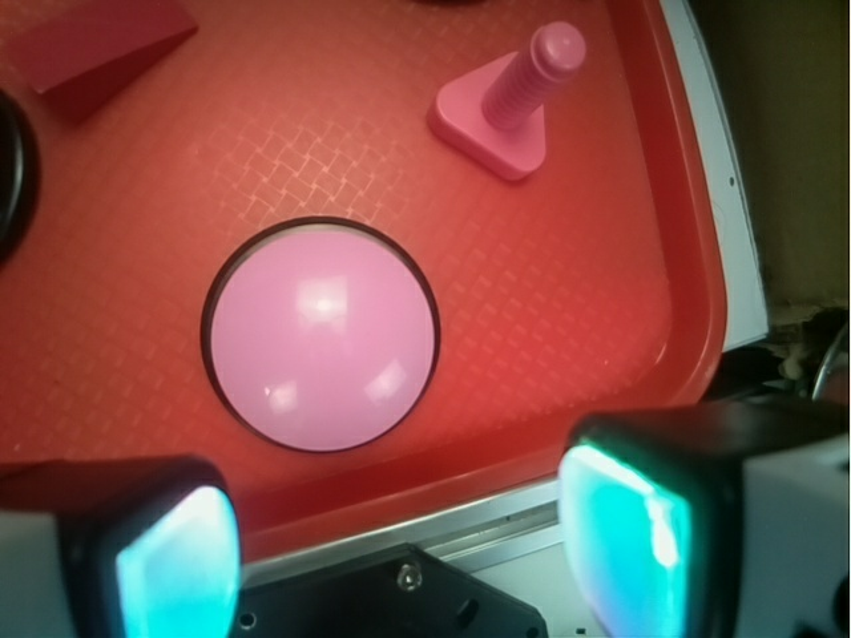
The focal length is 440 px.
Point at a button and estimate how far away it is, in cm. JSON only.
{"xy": [322, 336], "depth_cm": 13.4}
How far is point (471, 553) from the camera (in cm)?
17.1
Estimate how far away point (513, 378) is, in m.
0.181
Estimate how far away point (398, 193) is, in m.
0.171
